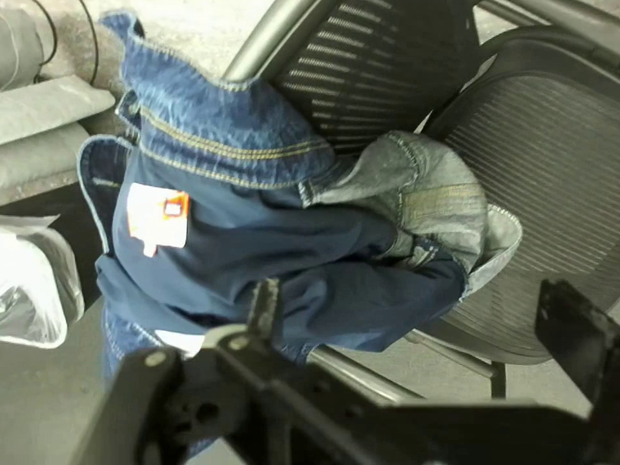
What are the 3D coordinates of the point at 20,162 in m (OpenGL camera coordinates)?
(-0.639, 0.155, -1.055)

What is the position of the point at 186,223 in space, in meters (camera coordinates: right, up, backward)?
(-0.080, 0.006, -0.310)

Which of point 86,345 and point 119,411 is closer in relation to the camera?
point 119,411

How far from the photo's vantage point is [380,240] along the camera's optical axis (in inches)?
17.47

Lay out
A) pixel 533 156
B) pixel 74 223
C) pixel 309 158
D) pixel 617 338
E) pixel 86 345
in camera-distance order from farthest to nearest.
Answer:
pixel 86 345, pixel 74 223, pixel 533 156, pixel 309 158, pixel 617 338

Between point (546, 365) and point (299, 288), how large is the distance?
124.2 centimetres

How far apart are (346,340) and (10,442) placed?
2.26 m

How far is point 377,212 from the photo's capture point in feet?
1.45

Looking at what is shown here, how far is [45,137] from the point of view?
1139 millimetres

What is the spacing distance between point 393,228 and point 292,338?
0.525 ft

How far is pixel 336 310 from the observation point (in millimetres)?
380

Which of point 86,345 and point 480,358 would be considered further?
point 86,345

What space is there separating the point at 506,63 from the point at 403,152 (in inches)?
14.20

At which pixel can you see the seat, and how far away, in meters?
(578, 174), 0.750 meters

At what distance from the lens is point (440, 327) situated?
84.6 centimetres

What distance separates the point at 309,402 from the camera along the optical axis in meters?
0.09

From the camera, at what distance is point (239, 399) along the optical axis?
113 mm

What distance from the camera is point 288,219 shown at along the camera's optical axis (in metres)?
0.33

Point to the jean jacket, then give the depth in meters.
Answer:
(223, 233), 0.329 meters
